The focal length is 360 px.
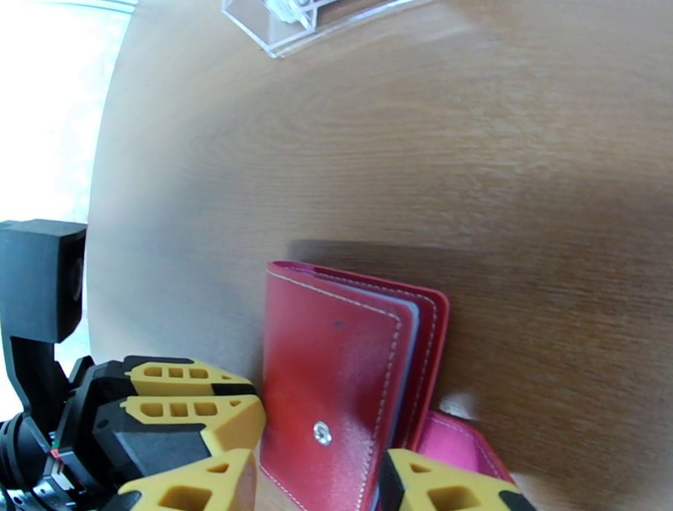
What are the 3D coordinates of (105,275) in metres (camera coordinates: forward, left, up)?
(0.385, 0.288, 0.003)

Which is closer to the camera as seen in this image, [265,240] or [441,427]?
[441,427]

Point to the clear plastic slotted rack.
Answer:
(286, 17)

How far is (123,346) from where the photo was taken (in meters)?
0.352

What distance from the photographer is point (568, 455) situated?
8.2 cm

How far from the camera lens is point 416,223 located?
4.63 inches

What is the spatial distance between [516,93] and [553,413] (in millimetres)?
102

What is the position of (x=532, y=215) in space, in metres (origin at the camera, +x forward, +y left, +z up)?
(0.091, -0.060, 0.019)

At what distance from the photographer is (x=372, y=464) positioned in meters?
0.106

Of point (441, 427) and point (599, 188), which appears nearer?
point (599, 188)

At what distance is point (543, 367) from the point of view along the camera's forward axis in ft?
0.297

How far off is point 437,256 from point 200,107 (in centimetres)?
19.2

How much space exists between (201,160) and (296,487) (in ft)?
0.638

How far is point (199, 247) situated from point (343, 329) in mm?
135

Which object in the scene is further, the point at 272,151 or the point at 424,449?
the point at 272,151

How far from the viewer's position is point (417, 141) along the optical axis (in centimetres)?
11.5

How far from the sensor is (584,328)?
8.2 centimetres

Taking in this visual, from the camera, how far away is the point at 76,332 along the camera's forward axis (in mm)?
527
